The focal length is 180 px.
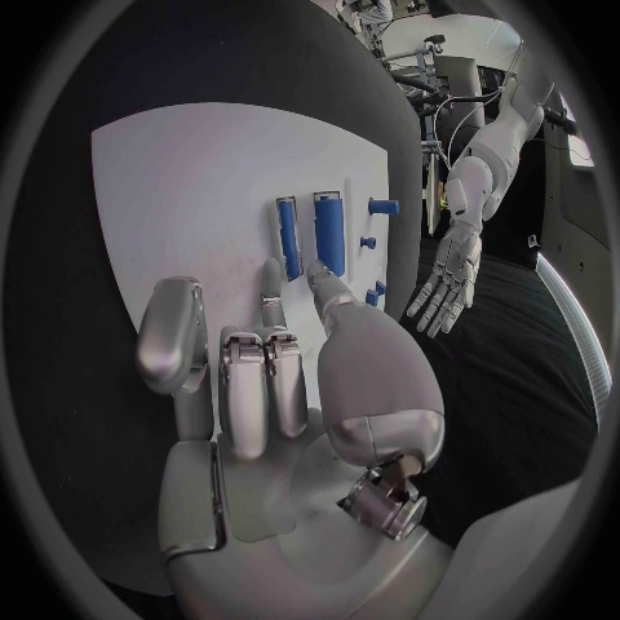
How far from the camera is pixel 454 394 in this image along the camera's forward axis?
2.125 feet

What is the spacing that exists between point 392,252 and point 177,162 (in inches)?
16.58

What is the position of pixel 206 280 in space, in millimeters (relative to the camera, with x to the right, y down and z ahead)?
(-72, -17, 111)

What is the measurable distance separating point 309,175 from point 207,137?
0.10 metres

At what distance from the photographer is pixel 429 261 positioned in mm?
1665

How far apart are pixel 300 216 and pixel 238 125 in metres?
0.08

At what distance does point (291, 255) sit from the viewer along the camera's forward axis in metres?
0.14

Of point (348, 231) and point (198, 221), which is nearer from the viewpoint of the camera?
point (198, 221)

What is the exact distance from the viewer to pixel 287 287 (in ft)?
0.55

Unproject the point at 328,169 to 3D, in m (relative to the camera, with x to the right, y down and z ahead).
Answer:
(0.025, -0.127, 0.171)

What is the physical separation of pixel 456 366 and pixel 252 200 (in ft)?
3.67

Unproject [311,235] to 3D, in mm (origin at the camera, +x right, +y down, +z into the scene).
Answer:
(5, -56, 157)

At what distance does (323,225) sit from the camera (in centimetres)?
14.9

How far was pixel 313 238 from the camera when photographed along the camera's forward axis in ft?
0.52

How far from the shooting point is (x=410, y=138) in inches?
14.81

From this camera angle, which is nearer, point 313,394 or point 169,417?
point 169,417

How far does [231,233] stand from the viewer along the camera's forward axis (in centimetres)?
11.7

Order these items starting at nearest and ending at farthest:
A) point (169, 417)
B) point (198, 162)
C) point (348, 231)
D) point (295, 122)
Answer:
point (198, 162), point (169, 417), point (295, 122), point (348, 231)

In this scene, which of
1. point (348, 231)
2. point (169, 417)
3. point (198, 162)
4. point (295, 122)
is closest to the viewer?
point (198, 162)

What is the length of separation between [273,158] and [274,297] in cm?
9.6

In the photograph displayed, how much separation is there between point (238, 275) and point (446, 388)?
3.311 ft

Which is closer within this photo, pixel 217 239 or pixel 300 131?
pixel 217 239

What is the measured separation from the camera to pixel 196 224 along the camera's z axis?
98 millimetres
